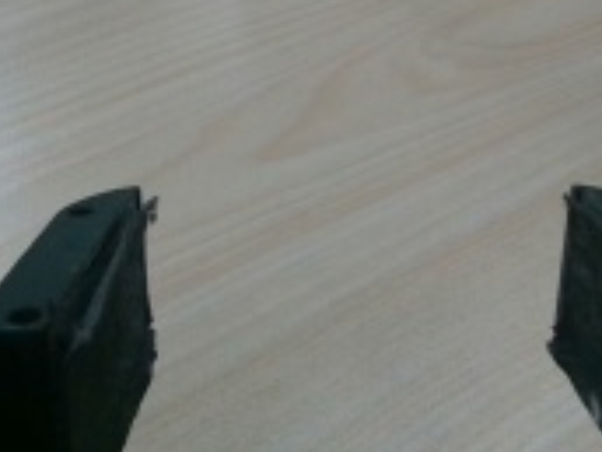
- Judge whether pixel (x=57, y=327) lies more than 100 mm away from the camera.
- no
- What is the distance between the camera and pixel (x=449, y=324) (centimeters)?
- approx. 16.7 cm
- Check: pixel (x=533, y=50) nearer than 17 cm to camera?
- no
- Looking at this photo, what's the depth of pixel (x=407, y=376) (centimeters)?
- approx. 15.7 cm
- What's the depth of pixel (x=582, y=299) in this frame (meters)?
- approx. 0.096 m
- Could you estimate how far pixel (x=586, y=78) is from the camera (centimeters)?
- approx. 23.8 cm
